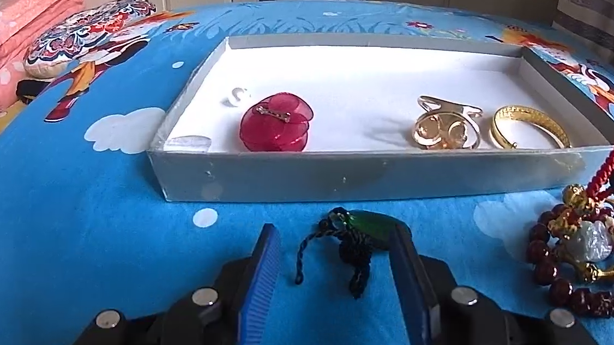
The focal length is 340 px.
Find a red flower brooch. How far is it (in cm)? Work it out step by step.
Location: (277, 129)
Edge pixels: (240, 122), (311, 122)
Size in the image = 311 - 240 = 71 px
Physical size ≈ 4.0 cm
Distance = focal length · physical size / size in the image = 340 · 4.0 / 71 = 19.2 cm
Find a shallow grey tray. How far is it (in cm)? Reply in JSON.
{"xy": [336, 174], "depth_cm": 15.3}
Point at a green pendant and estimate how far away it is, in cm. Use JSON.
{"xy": [371, 222], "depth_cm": 14.9}
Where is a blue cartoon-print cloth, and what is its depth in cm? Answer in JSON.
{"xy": [63, 228], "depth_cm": 13.8}
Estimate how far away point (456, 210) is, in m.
0.163
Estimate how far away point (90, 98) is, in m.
0.259
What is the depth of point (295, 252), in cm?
14.2
